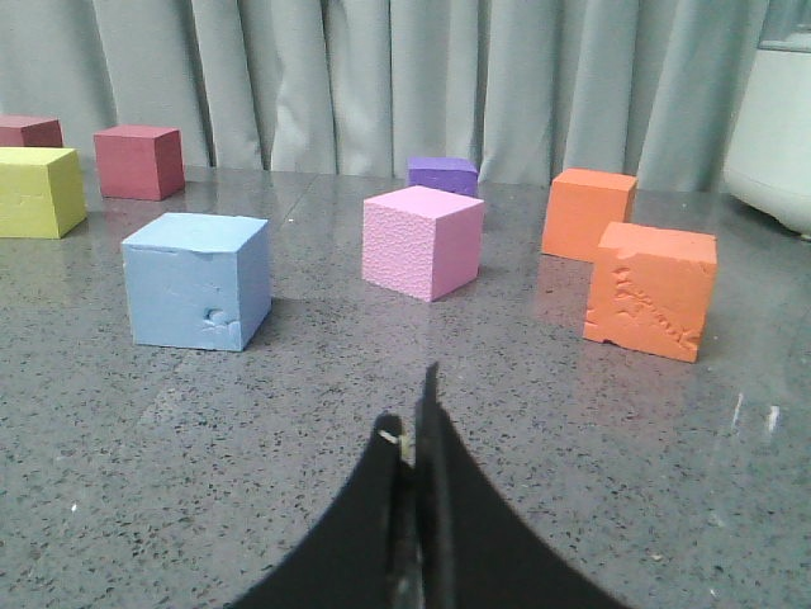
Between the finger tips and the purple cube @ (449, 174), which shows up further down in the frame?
the finger tips
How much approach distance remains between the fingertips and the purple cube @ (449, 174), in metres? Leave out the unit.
0.441
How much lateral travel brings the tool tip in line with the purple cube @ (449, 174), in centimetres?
right 3.5
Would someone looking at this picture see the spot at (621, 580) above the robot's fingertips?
no
